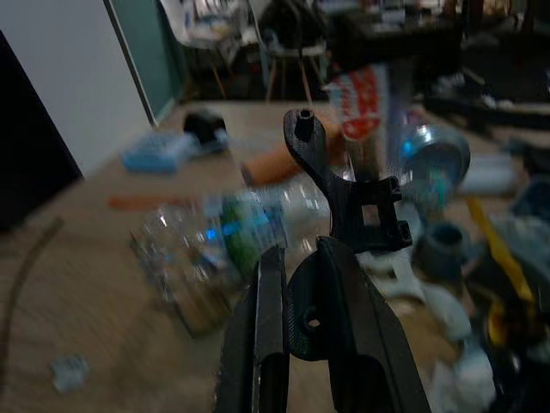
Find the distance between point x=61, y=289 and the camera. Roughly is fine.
32 cm.
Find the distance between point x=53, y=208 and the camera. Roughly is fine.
46 cm.
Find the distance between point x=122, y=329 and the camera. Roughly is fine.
27 cm.
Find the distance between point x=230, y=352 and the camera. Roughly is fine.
7 cm.
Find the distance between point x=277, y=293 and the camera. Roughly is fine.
8 cm.
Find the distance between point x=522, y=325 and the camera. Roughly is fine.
21 cm.
